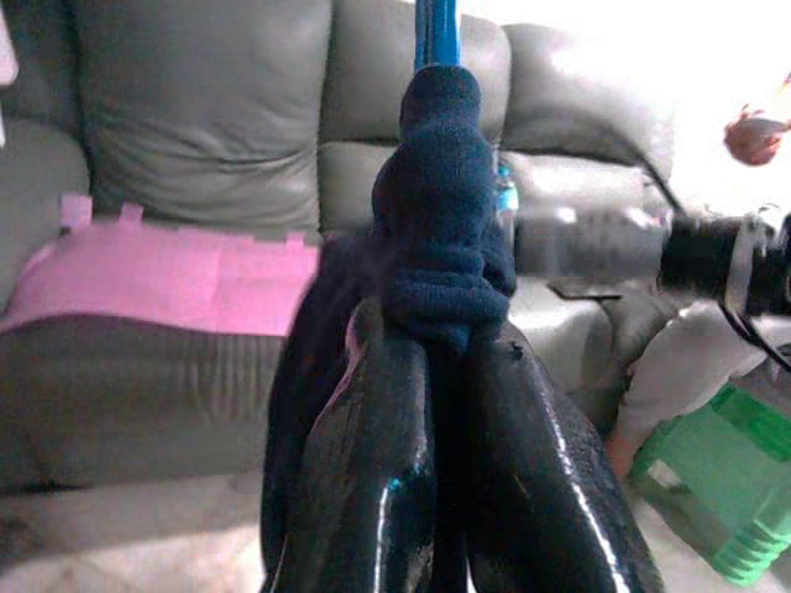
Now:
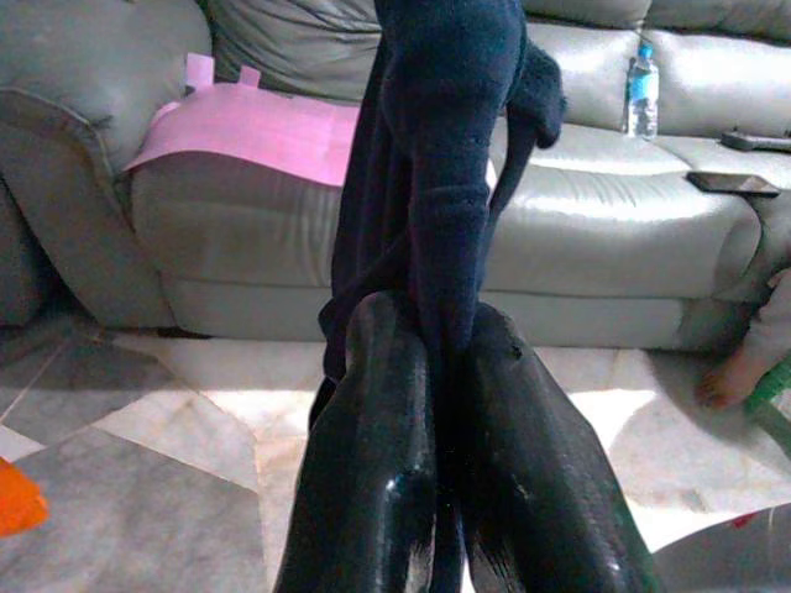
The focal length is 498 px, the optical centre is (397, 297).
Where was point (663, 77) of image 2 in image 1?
[520, 191]
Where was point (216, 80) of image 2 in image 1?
[95, 216]
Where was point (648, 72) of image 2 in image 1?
[507, 187]
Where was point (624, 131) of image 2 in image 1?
hidden
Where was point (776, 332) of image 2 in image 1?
[640, 414]
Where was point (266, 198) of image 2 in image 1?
[151, 349]
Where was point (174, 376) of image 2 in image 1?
[47, 542]
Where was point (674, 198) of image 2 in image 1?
[538, 304]
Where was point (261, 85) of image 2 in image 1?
[144, 219]
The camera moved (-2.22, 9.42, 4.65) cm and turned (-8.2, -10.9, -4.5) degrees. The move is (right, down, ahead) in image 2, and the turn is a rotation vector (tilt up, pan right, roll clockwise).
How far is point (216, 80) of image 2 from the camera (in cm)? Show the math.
Match in image 1: (95, 216)
Lens distortion: small
With the camera's turn undone = (95, 216) rotated by (8.2, 10.9, 4.5) degrees = (214, 132)
Disparity in y = 132 - 80 = 52 px
Pixels from centre = 132 - 297 = -165 px
Depth = (focal length * move down - pixels from centre * move ahead) / disparity = (498 * 9.42 - (-165) * 4.65) / 52 = (4691.16 - (-767.25)) / 52 = 5458.41 / 52 = 105.0 cm
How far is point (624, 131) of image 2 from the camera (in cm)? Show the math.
Match in image 1: hidden, so can't triangulate
Estimated depth ≈ 128.5 cm
